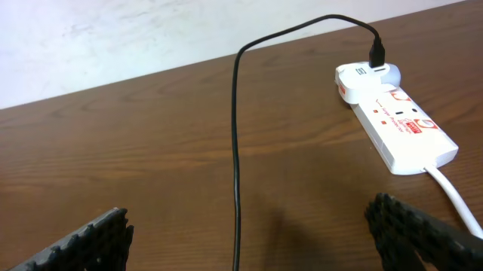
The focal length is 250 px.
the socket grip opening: 7.0cm
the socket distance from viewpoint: 27.5cm
